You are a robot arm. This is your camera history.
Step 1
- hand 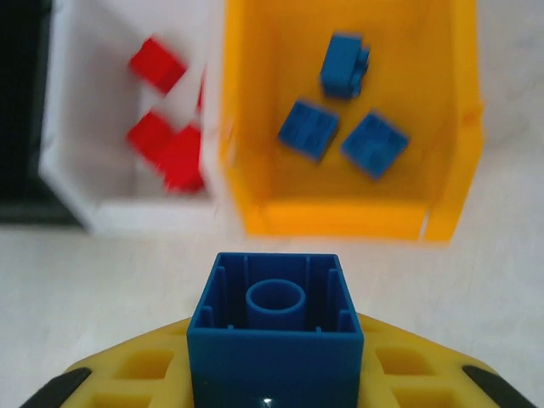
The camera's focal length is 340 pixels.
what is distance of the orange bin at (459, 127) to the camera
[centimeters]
14.4
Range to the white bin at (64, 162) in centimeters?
21.0
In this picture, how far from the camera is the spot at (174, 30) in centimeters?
27.3
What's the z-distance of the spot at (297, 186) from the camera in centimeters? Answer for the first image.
23.7
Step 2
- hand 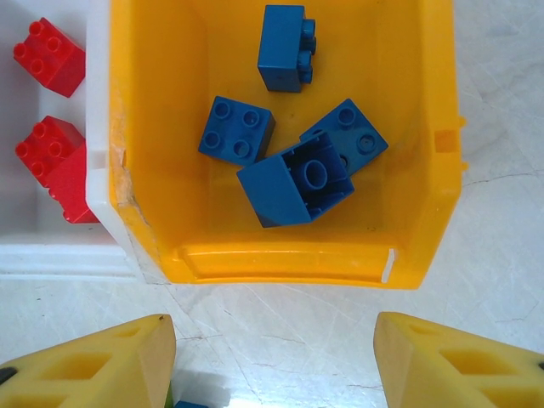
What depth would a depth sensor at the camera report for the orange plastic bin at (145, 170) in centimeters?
12.9
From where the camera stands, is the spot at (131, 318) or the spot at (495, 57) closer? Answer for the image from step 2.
spot at (495, 57)
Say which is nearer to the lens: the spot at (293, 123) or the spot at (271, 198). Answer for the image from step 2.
spot at (271, 198)
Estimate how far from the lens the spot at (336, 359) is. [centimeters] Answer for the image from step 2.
18.3
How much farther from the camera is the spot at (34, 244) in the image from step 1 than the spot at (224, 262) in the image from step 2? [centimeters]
15.3
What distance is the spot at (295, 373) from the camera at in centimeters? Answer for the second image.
18.7
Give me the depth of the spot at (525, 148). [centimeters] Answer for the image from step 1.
20.2
